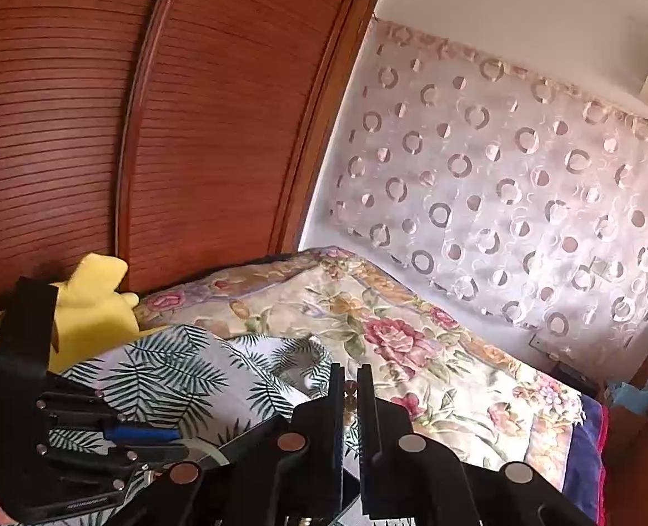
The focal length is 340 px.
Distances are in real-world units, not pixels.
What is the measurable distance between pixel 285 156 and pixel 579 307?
1756 millimetres

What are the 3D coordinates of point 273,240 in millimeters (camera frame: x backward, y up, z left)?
(-1479, 99, 220)

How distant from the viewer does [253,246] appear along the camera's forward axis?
54.86 inches

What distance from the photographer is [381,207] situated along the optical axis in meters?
2.197

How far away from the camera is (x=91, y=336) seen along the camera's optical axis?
599 millimetres

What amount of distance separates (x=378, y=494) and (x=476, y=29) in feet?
7.601

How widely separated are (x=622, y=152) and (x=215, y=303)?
2.076m

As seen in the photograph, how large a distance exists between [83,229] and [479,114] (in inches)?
77.51

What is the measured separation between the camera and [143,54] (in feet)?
2.119

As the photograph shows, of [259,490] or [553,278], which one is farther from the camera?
[553,278]

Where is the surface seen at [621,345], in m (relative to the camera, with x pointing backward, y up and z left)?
(-1.391, -0.445, -1.731)

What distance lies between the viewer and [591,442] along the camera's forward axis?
0.805 m

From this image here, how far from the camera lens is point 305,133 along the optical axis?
4.245 ft

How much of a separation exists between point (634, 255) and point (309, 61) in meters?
1.889

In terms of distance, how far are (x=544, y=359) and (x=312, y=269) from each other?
155.1 cm

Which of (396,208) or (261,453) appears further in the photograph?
(396,208)

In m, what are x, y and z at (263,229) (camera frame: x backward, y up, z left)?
(-1.396, 0.138, 0.250)

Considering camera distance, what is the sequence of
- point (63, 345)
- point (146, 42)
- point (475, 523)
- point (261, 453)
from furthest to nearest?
point (146, 42) > point (63, 345) > point (261, 453) > point (475, 523)

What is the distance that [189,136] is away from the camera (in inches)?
35.79

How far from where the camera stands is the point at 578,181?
1454 millimetres

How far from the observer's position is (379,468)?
69 mm

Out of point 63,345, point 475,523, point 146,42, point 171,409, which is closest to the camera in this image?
point 475,523

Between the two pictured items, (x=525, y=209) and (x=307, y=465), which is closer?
(x=307, y=465)
